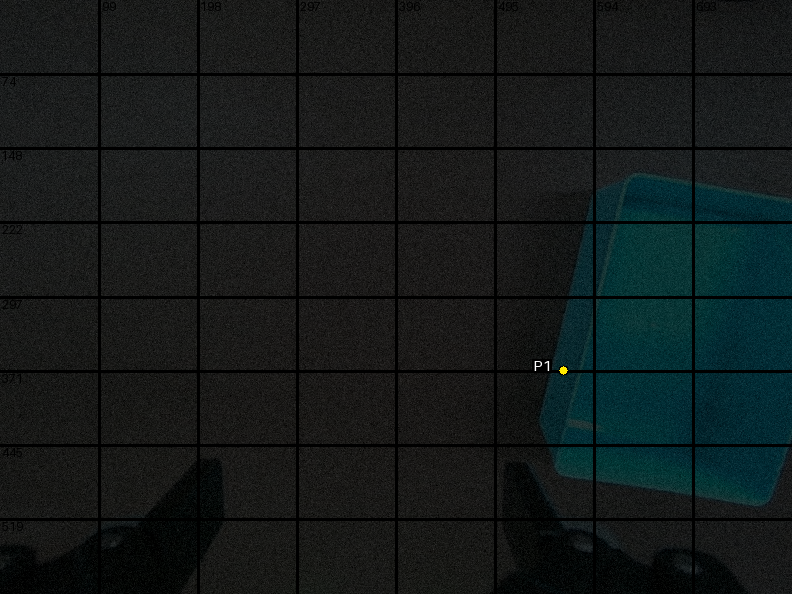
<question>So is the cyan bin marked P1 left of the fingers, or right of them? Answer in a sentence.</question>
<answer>I'm going with right.</answer>
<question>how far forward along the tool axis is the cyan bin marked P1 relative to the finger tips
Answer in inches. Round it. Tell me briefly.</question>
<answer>About 14 in.</answer>
